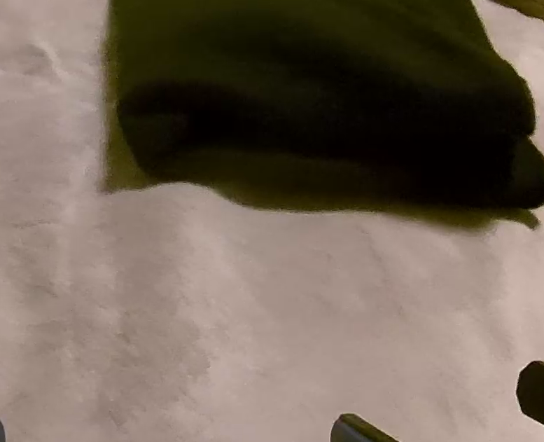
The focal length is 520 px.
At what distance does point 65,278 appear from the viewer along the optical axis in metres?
0.221

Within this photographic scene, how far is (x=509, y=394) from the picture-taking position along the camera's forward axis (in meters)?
0.232

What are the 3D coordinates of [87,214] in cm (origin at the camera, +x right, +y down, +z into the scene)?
(-9.1, -0.4, 25.0)

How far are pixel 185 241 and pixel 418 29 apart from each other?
0.187 m

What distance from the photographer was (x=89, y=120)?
30.4 centimetres

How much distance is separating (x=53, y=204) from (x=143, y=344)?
9.5 cm

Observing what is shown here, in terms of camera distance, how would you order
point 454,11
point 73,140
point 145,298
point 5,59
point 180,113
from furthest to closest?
point 454,11, point 5,59, point 73,140, point 180,113, point 145,298

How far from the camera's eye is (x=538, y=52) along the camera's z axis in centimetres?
60.7

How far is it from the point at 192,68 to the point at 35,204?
10.6cm

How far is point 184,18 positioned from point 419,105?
0.442 ft

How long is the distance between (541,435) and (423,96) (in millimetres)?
183

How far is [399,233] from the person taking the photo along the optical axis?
290 millimetres

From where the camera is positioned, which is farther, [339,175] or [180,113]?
[339,175]

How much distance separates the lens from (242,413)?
0.195 m

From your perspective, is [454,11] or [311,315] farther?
[454,11]

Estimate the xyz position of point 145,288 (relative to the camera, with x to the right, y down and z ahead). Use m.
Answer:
(-0.056, 0.030, 0.225)

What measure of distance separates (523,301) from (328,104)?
0.158 meters

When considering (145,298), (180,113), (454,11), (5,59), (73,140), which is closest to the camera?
(145,298)

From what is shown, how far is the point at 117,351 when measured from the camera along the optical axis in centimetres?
20.2

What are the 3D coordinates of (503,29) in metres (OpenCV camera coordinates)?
(0.322, -0.264, 0.628)

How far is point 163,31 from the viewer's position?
26.8cm

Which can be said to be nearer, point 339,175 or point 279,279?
point 279,279

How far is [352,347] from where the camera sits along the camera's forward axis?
9.04 inches
